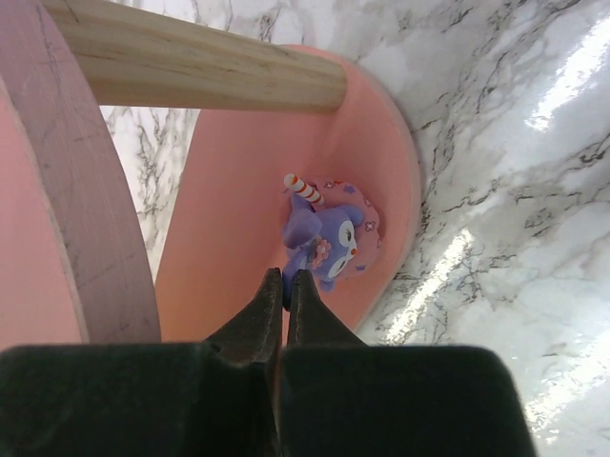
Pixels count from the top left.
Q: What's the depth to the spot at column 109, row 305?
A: 0.070 m
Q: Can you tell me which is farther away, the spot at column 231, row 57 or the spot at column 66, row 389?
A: The spot at column 231, row 57
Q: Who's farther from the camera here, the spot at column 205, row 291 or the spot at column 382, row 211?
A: The spot at column 205, row 291
